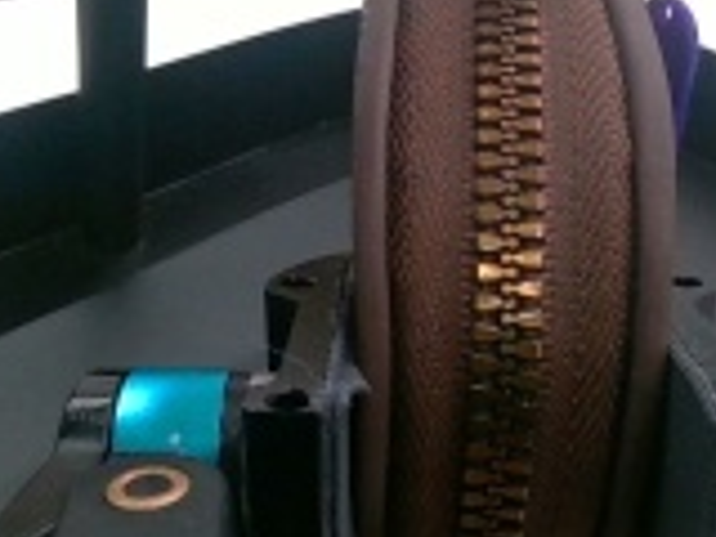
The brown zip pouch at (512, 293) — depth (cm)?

8.0

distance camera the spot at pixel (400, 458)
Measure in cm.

8.3

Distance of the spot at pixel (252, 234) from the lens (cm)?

21.3

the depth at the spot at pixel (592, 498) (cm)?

8.3

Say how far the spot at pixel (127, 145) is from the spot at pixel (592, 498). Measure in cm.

13.0

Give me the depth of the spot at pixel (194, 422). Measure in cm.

8.3

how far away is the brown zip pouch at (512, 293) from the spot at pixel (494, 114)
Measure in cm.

1.5

